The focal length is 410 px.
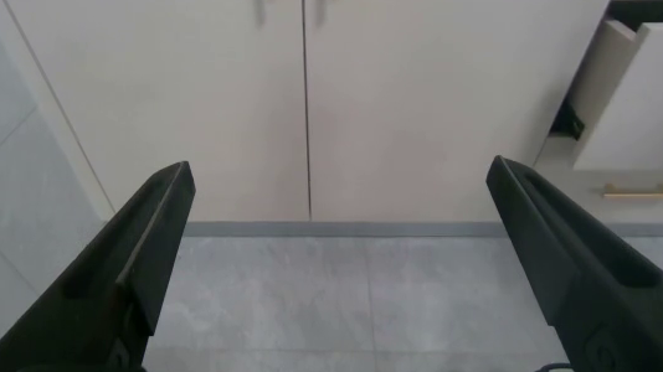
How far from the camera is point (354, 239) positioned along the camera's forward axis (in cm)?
98.2

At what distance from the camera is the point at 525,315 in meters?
0.857

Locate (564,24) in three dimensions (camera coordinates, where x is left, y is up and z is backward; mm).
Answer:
(-325, 227, -577)

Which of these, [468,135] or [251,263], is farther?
[251,263]

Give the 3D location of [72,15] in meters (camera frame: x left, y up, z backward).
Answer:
(0.357, 0.235, -0.535)

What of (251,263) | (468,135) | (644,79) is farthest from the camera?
(251,263)

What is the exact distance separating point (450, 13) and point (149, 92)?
1.523 ft

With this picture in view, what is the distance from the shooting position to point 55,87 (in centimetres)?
61.0

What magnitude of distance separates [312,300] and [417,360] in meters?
0.244

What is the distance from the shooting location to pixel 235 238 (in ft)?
3.195

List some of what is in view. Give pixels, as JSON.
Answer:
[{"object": "grey plinth strip", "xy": [415, 226]}]

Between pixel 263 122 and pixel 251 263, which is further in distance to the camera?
pixel 251 263

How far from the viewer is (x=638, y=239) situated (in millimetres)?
978

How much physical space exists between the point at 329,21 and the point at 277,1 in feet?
0.248

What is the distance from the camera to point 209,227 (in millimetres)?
949

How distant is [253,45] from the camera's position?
580mm

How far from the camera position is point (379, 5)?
54.7 centimetres

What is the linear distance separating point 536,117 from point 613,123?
0.360 feet
